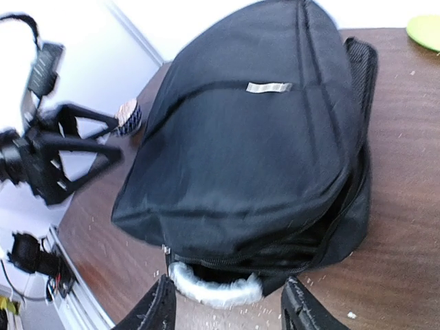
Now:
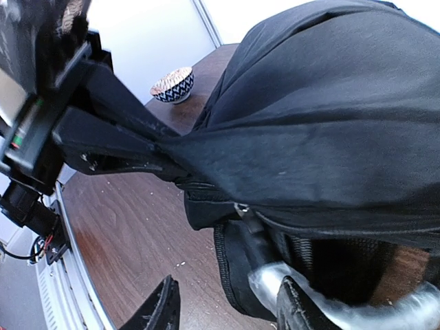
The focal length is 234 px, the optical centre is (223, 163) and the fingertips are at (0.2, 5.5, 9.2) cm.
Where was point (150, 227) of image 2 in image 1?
[130, 249]
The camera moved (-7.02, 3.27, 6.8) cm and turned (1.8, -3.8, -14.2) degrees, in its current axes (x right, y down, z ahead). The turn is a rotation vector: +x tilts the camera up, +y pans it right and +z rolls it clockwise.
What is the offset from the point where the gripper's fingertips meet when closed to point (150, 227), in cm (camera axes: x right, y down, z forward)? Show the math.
In image 1: (130, 249)
Lens distortion: too large to triangulate
Depth by eye ≈ 31.1 cm
Right of the camera ≈ -10.4 cm
Down from the camera ≈ 9.0 cm
From the fingertips = (right, down, depth) − fingertips = (-10.4, 9.0, 31.1) − (0.2, 5.5, 9.2) = (-10.6, 3.5, 21.9) cm
Would closing now pinch that exact spot? no
